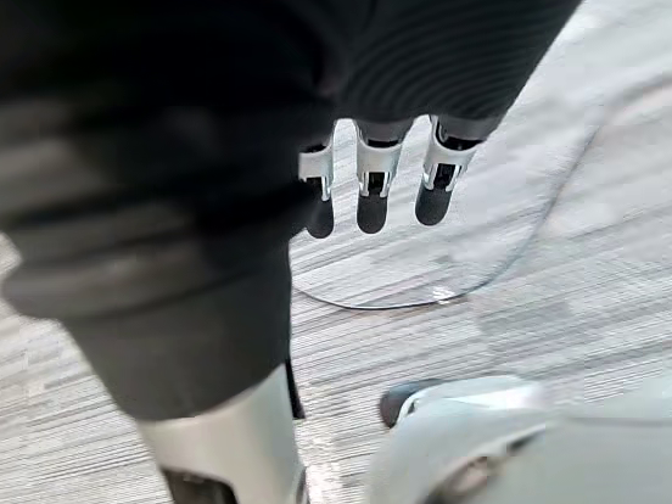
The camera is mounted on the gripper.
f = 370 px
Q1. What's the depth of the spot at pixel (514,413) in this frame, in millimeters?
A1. About 231 mm.

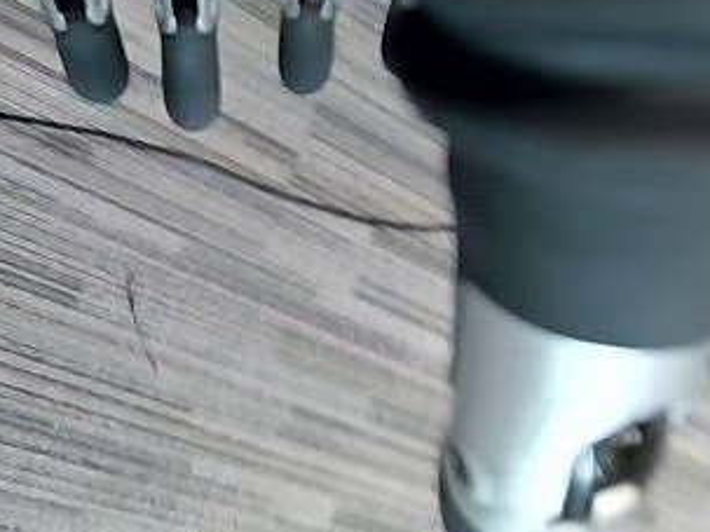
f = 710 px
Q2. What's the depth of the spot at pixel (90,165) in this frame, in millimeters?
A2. About 587 mm.

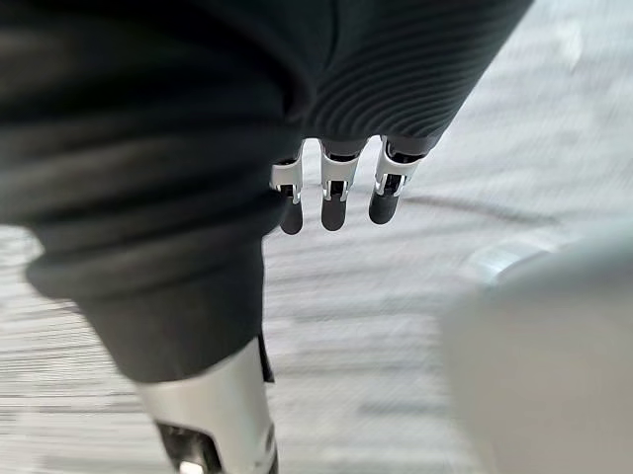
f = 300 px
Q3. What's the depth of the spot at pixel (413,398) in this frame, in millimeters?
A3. About 469 mm.

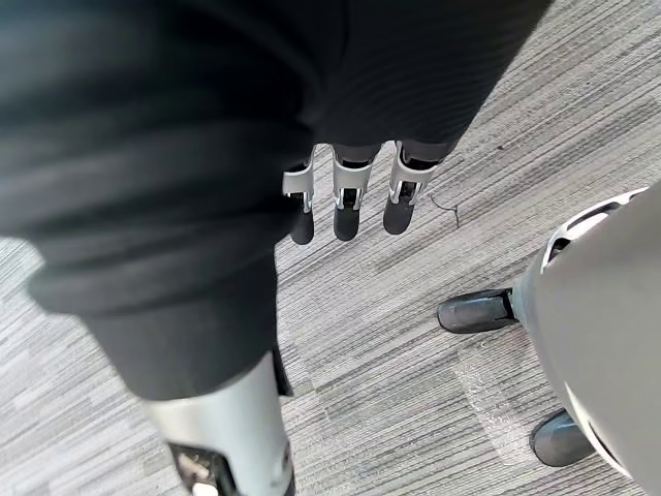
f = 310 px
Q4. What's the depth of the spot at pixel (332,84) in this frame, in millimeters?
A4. About 63 mm.

